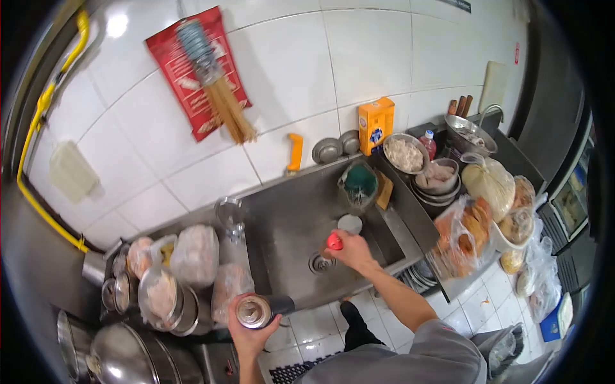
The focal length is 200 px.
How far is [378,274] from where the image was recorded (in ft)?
1.37

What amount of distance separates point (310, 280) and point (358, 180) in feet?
1.52

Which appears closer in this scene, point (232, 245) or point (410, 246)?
point (410, 246)

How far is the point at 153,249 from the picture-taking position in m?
0.54

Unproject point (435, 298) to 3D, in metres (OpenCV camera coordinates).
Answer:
(0.816, 0.632, 0.864)

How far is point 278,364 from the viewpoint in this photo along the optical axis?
0.98m

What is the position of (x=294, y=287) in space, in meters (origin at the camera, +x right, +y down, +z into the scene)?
(-0.021, 0.395, 0.766)

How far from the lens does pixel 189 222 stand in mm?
670

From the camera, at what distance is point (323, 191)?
2.516 feet

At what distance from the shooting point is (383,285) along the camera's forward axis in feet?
1.30

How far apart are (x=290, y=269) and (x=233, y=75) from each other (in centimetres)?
74.7

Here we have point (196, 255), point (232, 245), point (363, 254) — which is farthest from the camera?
point (232, 245)

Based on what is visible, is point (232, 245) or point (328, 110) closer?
point (328, 110)

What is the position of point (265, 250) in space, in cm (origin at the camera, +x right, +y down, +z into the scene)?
(-16.1, 26.6, 89.0)

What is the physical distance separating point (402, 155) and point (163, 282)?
32.41 inches

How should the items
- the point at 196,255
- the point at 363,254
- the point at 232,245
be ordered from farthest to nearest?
the point at 232,245 → the point at 196,255 → the point at 363,254

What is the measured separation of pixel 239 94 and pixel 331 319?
54.23 inches

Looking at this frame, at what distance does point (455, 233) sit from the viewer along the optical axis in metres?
0.40

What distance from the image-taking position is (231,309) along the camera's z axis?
30.1cm

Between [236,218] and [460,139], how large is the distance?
89.3 centimetres

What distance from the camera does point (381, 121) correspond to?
56.7cm

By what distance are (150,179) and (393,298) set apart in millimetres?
762
